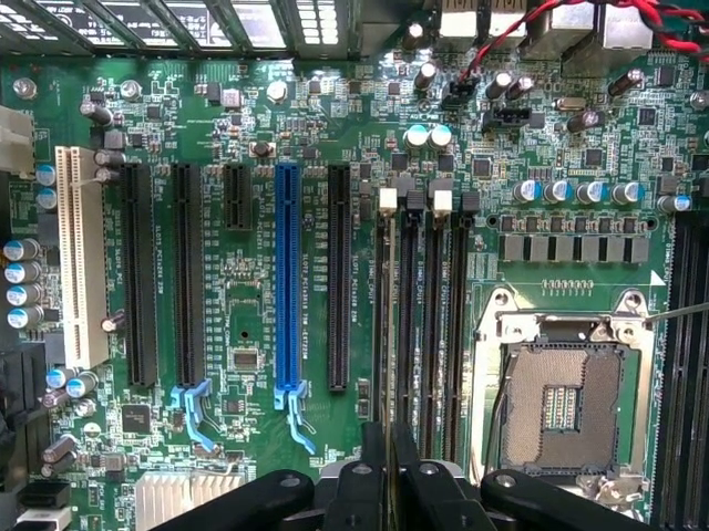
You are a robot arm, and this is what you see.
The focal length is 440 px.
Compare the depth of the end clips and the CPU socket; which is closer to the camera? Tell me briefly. Pretty sure it's the end clips.
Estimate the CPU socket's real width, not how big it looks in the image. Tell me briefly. The CPU socket: about 0.049m.
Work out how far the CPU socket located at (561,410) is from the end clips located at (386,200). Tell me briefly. approx 0.119m
